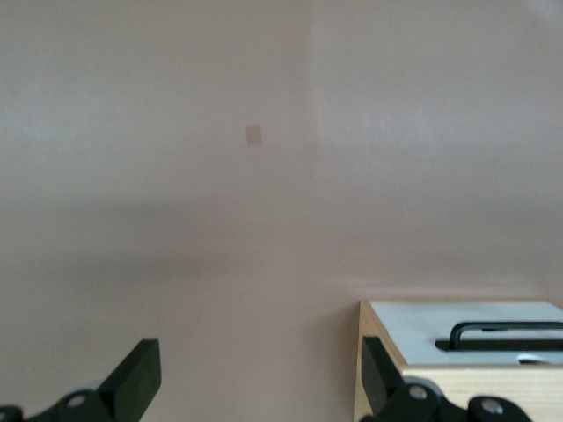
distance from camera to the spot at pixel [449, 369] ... 39.5 cm.
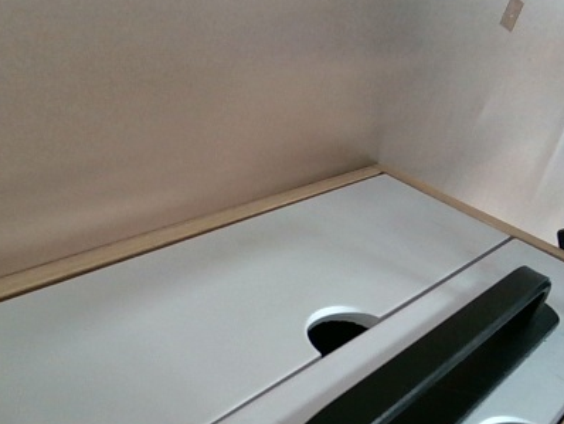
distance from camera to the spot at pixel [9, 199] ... 21.8 cm.
